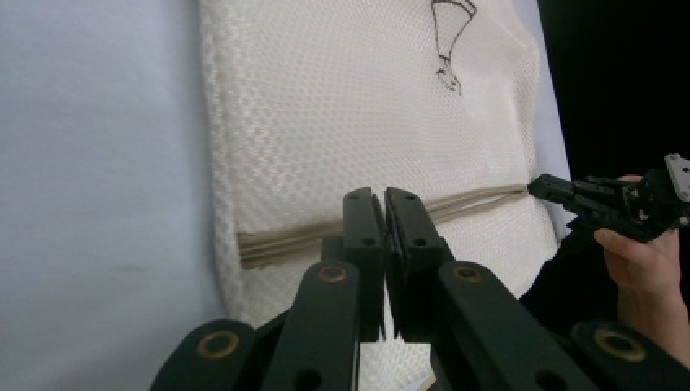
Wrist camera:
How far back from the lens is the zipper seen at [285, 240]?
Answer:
5.7 in
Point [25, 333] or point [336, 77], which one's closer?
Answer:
point [25, 333]
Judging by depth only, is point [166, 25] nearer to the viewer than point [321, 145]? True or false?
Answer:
true
